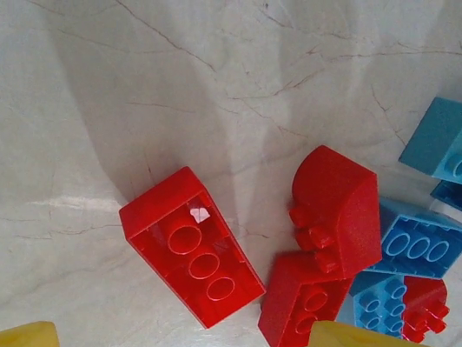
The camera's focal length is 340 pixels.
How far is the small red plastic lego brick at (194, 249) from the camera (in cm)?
12.1
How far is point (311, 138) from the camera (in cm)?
14.4
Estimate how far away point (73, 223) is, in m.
0.13
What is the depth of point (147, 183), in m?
0.13
